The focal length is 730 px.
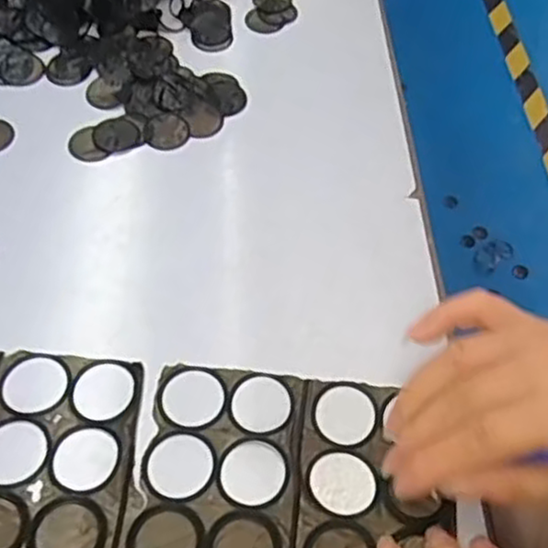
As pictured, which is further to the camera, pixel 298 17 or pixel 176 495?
pixel 298 17

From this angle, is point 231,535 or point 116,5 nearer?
point 231,535

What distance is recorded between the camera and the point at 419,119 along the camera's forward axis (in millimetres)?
1412

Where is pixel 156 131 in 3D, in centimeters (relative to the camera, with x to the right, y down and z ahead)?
(-7.1, -8.8, 44.6)

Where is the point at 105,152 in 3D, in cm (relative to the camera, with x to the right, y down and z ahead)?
(-10.0, -7.3, 43.8)

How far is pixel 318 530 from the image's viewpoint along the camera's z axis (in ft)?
1.06

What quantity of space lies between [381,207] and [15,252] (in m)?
0.21

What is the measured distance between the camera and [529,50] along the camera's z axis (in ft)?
5.11

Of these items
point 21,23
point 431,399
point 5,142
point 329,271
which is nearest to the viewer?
point 431,399

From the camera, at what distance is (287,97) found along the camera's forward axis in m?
0.47

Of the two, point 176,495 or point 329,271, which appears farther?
point 329,271

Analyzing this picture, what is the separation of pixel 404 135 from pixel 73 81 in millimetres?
214

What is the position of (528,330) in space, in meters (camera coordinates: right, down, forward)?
(0.112, 0.025, 0.316)

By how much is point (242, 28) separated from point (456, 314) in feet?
0.90

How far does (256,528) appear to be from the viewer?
12.76 inches

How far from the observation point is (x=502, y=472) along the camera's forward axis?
0.29 meters

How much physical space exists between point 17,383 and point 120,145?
0.16 m

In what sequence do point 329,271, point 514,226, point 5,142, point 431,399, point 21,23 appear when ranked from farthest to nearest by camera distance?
point 514,226 > point 21,23 > point 5,142 > point 329,271 > point 431,399

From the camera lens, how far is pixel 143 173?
1.414ft

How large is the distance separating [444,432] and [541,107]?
1340 millimetres

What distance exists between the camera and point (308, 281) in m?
0.40

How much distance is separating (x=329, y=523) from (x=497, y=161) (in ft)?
3.88

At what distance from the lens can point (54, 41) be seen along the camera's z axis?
1.585ft
